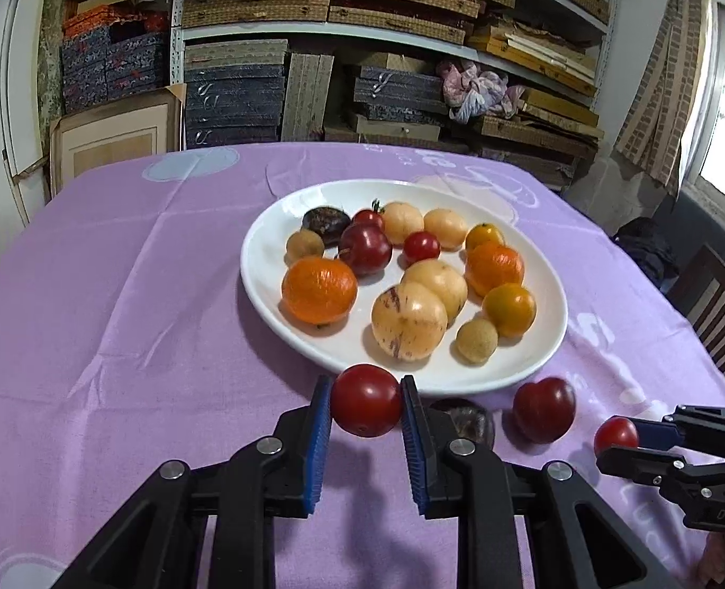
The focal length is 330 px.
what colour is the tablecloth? it's light purple.
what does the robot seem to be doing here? it looks like it's moving small fruits or tomatoes to or from the dish.
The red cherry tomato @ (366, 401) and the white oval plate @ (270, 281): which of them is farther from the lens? white oval plate
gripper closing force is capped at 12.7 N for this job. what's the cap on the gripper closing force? it's capped at 12.7 N.
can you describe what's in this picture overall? a black gripper is working at a table with a cloth over it, where a big dish holds a mix of fruits and small tomatoes. a few more pieces lie on the cloth nearby, and another gripper comes in from the right. shelves stacked with boxes and cases fill the background.
